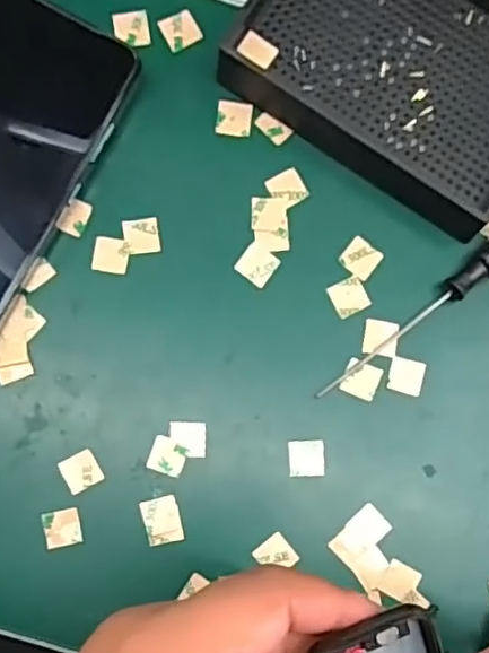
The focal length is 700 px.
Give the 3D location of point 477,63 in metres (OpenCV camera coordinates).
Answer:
(0.102, -0.112, 0.340)

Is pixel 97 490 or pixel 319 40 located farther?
pixel 319 40

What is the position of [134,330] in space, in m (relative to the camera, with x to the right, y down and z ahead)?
(-0.048, 0.003, 0.315)

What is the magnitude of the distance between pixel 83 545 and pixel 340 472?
0.117m

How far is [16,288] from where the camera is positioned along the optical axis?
12.30 inches

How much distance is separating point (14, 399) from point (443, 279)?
0.649 feet

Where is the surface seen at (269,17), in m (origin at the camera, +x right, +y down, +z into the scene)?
(0.010, -0.130, 0.337)

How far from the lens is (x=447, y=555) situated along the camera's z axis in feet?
0.984

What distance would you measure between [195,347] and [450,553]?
14.5 centimetres

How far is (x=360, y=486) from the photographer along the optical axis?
12.05 inches

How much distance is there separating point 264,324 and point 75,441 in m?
0.098

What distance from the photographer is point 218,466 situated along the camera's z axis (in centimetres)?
30.3

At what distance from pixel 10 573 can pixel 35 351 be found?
9.7 centimetres

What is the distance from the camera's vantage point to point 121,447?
30.2 centimetres

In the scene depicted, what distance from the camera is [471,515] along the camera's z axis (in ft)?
0.997

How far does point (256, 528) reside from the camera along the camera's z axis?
298 millimetres

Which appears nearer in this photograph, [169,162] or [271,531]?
[271,531]

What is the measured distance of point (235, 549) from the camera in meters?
0.294

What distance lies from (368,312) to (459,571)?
0.400 feet

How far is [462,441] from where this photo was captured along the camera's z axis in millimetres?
312
